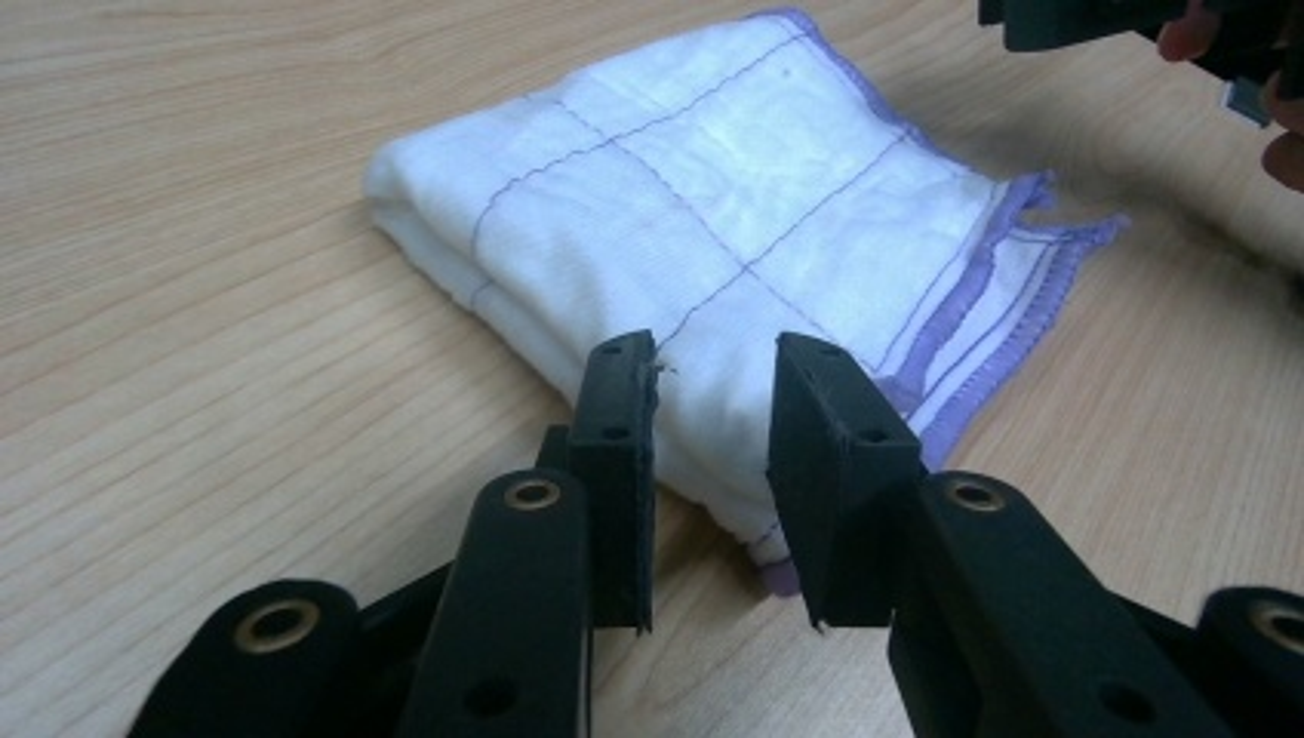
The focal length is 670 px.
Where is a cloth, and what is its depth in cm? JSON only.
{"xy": [702, 198], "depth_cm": 16.1}
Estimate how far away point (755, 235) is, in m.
0.158
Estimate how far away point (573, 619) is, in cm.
5.5
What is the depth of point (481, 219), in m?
0.141
